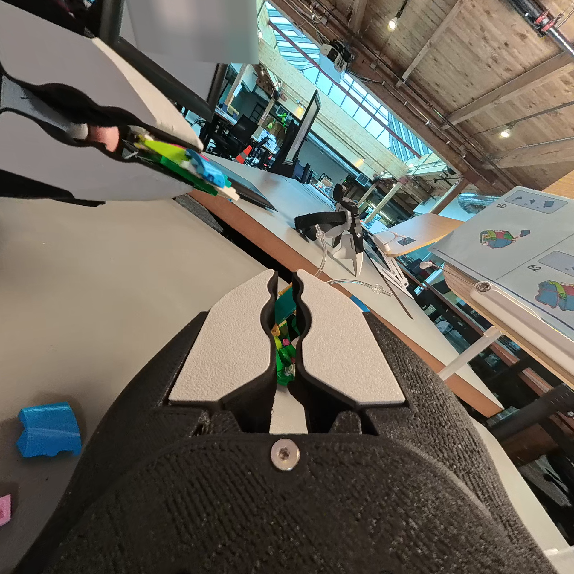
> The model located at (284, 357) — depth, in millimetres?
The camera is 219 millimetres from the model located at (284, 357).
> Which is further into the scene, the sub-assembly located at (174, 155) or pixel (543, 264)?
My answer is pixel (543, 264).
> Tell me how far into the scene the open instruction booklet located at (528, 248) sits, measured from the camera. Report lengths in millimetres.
Depth: 246 millimetres.
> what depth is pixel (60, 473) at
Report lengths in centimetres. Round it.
Looks like 10 centimetres.
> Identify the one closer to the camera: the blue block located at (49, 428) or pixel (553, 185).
That's the blue block located at (49, 428).
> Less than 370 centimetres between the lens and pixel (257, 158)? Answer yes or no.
no
